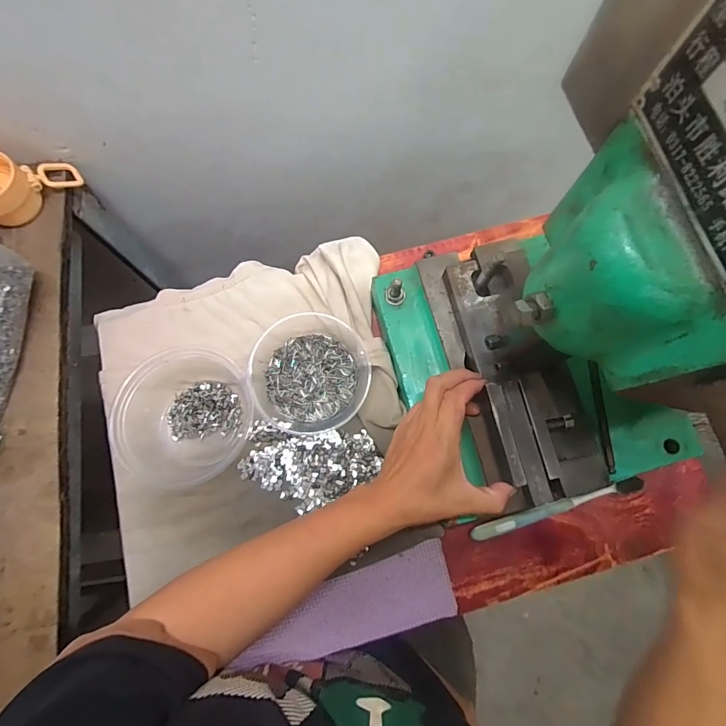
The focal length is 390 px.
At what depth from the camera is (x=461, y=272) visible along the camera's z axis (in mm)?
382

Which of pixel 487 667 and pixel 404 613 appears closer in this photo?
pixel 404 613

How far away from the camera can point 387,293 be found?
406 millimetres

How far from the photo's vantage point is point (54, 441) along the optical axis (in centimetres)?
39.6

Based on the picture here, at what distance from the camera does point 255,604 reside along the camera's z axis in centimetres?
29.4

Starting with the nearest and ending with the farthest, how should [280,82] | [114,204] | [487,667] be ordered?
[280,82] → [114,204] → [487,667]

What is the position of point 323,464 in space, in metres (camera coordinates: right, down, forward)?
(-0.041, 0.106, 0.408)

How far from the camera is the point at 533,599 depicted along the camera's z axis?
41.60 inches

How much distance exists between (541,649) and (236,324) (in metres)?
1.14

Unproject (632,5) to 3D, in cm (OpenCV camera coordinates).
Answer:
(10.9, -14.5, 15.9)

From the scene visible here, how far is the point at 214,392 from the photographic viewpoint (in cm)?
43.2

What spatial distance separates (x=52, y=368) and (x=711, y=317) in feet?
1.73

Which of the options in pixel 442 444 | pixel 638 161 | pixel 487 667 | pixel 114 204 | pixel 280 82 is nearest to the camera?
pixel 638 161

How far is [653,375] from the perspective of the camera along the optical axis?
0.19 metres

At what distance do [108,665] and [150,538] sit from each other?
0.17 meters

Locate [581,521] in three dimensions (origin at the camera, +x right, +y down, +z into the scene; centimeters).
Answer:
(22.9, 16.6, 41.1)

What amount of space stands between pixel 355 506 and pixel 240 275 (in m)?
0.31

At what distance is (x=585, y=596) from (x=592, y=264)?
1.12 m

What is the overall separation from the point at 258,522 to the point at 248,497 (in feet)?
0.09

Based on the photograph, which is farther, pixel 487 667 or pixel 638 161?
pixel 487 667

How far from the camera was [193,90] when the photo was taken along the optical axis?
0.45 metres

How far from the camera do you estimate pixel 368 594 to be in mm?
390

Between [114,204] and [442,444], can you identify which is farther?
[114,204]
